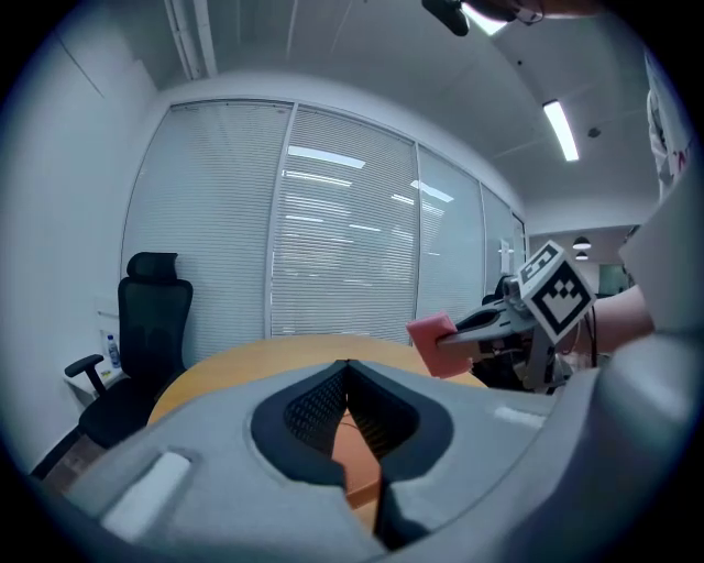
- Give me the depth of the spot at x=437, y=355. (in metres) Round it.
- 0.22m
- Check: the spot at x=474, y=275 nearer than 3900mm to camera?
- yes
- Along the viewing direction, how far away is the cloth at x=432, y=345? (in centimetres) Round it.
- 22cm
